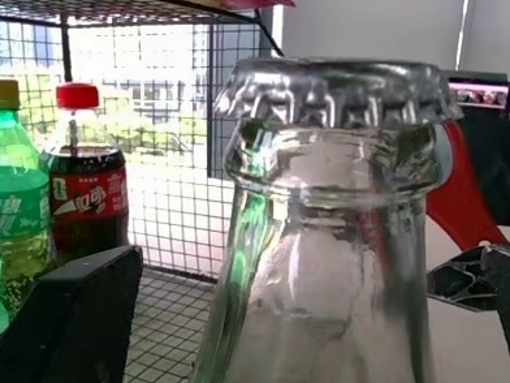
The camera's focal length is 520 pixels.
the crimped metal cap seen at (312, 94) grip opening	1.1 cm
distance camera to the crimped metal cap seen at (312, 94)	8.2 cm
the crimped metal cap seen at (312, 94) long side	3.9 cm
